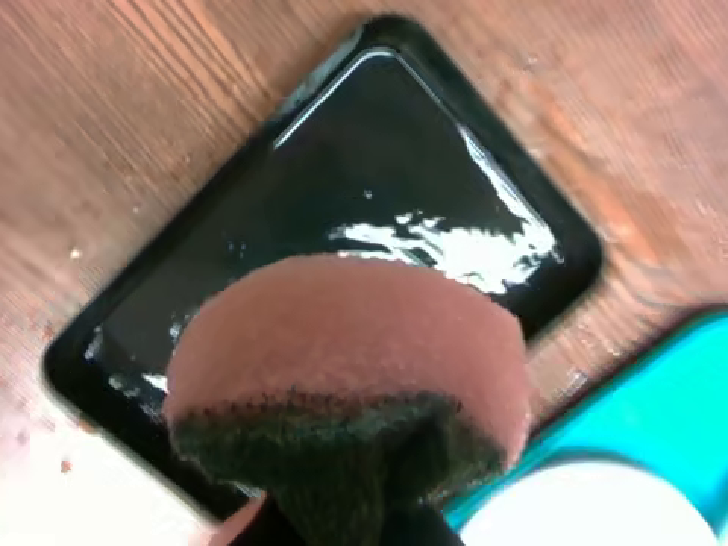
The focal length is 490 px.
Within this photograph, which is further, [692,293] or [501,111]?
[692,293]

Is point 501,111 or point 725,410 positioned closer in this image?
point 501,111

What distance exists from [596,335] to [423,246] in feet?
0.430

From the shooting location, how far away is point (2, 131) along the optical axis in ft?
0.865

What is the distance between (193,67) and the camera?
0.875 feet

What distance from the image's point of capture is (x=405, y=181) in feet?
0.940

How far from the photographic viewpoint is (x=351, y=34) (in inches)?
10.58

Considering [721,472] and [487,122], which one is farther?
[721,472]

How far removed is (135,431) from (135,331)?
58mm

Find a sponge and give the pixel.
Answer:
[346,357]

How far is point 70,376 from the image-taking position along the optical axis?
270 mm

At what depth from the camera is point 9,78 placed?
258 millimetres

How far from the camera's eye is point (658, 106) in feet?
0.966

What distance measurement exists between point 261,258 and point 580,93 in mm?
209

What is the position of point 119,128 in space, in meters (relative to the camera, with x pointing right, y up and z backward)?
(-0.137, 0.081, -0.270)

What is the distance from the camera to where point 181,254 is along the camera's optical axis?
0.933 ft

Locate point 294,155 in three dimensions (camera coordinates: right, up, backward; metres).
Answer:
(-0.039, 0.066, -0.278)

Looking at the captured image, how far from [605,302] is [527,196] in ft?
0.299
